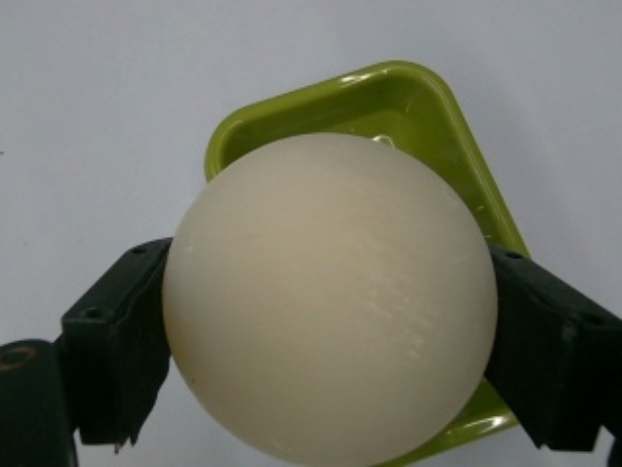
| farther target (the green dish @ (409, 107), the cream ball @ (331, 292)) | the green dish |
| pixel (494, 310) depth estimate | 82 millimetres |
| range to pixel (504, 137) | 192 millimetres |
